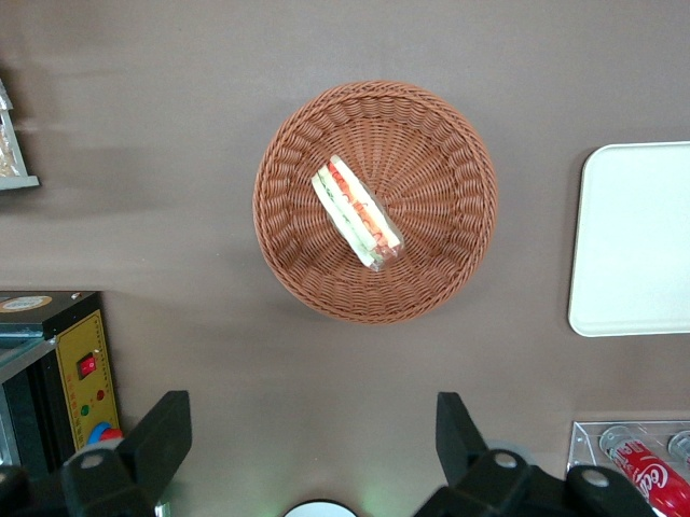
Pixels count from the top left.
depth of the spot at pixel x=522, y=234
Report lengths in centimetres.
Estimated at 56.4 centimetres.
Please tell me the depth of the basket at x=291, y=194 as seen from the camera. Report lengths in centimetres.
Around 53.8 centimetres.
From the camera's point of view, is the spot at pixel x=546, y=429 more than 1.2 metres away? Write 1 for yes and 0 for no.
0
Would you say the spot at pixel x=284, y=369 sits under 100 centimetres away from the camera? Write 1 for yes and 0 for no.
1
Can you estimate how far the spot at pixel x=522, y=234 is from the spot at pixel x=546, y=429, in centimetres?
Around 31.4 centimetres, point to point.
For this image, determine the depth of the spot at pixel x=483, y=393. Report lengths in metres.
Roughly 0.627 metres.
